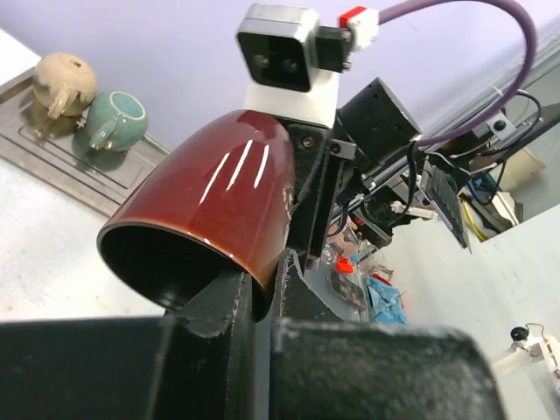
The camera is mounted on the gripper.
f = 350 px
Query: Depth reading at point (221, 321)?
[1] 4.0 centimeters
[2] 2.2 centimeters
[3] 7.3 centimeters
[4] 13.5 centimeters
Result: [3]
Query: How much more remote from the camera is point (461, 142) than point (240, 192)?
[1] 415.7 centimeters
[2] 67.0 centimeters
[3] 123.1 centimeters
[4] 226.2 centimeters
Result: [2]
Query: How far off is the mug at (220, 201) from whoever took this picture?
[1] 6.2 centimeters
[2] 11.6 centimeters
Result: [2]
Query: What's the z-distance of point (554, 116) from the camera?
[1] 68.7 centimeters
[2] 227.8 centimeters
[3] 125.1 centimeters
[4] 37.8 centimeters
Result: [1]
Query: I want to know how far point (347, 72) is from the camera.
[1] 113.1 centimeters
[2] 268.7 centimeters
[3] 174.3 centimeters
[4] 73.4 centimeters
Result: [4]
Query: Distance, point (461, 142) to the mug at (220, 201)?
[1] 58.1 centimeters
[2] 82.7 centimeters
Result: [2]
